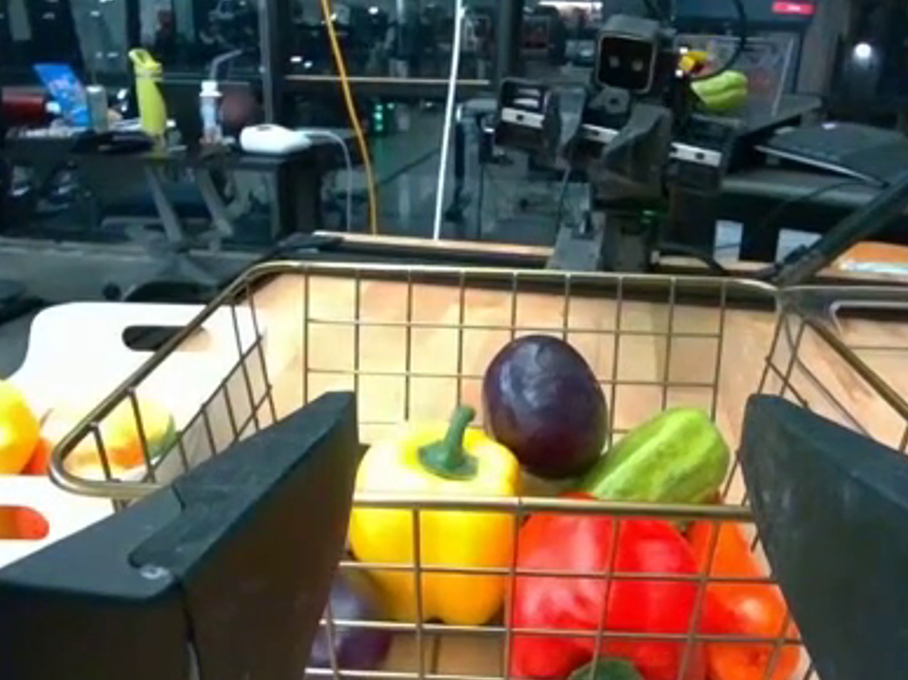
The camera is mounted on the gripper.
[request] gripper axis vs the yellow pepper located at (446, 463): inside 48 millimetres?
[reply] No.
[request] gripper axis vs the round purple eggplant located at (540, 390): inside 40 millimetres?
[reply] No.
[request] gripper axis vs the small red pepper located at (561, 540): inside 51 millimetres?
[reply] No.
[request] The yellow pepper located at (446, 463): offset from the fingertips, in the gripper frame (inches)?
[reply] 1.1 left, 4.6 down and 6.9 forward
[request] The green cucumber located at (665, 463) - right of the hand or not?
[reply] Yes.
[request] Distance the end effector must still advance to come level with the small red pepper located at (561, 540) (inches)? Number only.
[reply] 4.9
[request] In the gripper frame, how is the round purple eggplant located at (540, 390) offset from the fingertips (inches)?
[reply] 0.5 right, 4.0 down and 8.3 forward
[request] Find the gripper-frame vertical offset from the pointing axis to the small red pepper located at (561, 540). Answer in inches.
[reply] 4.6 down
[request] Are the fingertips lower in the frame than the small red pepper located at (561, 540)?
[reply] No.
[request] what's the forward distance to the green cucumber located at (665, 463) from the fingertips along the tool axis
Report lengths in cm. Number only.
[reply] 21.3
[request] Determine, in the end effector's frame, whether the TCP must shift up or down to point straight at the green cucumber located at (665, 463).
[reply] down
